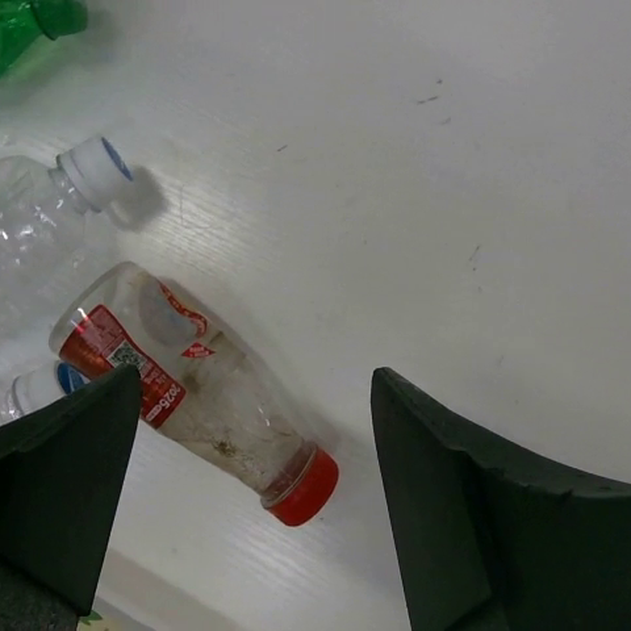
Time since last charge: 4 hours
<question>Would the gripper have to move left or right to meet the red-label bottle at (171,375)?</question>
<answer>left</answer>
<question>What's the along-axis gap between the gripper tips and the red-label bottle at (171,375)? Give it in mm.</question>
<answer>46</answer>
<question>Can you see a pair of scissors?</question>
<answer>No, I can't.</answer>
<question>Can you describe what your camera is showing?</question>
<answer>Between my dark gripper fingers I see a clear plastic bottle with a red cap and red label lying on a white surface, with parts of other clear and green plastic items at the left.</answer>
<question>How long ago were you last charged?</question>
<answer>4 hours ago</answer>
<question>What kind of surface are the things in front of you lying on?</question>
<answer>A scuffed white surface</answer>
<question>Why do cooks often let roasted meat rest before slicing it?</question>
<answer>Resting helps the meat keep more of its juices when it is cut.</answer>
